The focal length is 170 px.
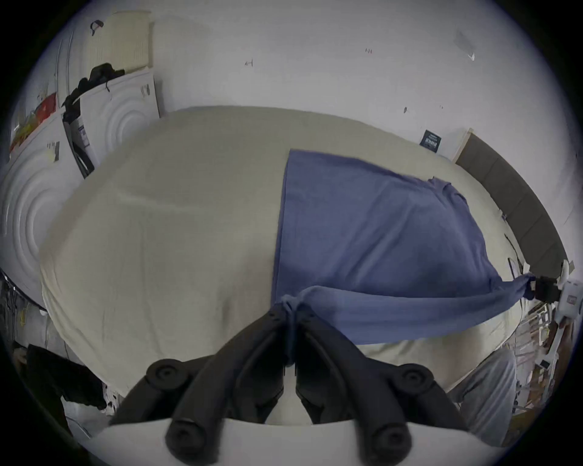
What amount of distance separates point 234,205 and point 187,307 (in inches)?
6.77

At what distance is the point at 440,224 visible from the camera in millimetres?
315

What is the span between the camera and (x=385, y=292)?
0.211 m

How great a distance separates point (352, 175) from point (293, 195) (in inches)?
6.63

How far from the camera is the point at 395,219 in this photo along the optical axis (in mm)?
295

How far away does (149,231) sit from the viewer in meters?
0.220

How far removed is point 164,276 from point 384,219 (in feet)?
1.212

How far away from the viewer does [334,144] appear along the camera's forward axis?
487 mm

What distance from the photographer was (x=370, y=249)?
0.250 meters

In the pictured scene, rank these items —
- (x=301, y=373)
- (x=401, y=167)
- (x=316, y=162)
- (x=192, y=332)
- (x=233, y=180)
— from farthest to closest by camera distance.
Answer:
(x=401, y=167) > (x=316, y=162) > (x=233, y=180) > (x=192, y=332) > (x=301, y=373)

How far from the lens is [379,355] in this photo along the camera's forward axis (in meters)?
0.155

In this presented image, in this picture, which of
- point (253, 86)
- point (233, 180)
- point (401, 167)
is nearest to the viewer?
point (233, 180)

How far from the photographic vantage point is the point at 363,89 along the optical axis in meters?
0.715

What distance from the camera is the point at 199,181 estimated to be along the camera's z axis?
30.2 centimetres

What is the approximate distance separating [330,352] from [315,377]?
2.1 centimetres

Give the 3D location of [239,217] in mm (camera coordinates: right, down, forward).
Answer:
(-81, -25, 258)

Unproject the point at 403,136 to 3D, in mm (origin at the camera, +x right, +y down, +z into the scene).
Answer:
(758, -666, 898)

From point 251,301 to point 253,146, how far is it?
38.7cm

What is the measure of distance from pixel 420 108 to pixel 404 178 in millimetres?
907

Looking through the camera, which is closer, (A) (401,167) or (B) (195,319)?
(B) (195,319)

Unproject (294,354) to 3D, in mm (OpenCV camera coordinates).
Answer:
(2, 73, 88)

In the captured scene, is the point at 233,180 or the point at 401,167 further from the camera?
the point at 401,167

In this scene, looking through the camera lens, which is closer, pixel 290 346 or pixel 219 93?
pixel 290 346
